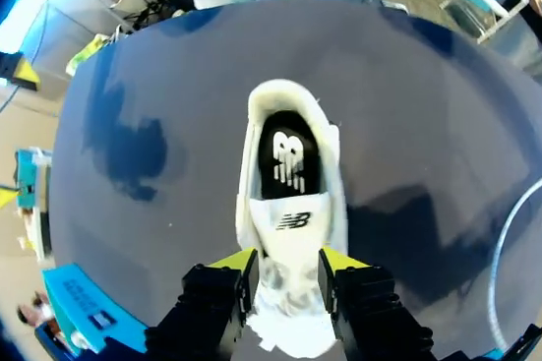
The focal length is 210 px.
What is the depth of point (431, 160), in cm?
21.9
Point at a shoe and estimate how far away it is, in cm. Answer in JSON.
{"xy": [289, 199], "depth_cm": 13.6}
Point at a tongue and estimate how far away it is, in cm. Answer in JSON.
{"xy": [292, 225], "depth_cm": 13.9}
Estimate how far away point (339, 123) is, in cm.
24.0
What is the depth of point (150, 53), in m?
0.31
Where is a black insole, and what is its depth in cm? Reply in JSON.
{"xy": [287, 145], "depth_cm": 20.4}
